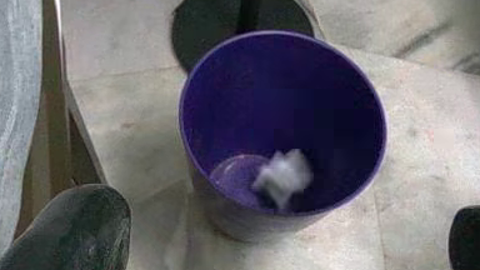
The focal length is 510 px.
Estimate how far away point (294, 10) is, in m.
1.010
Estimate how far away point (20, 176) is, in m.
0.230
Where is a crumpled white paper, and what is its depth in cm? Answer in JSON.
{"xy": [281, 176], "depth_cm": 85.0}
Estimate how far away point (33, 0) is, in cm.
24.3
